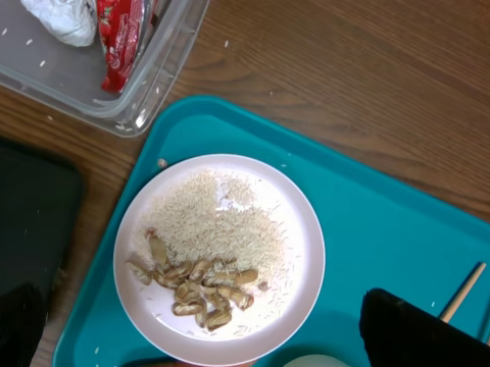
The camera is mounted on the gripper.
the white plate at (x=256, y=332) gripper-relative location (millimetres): right: 49, down: 185 and forward: 143
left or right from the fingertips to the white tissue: left
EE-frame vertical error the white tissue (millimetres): up: 77
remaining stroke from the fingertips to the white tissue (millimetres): 214
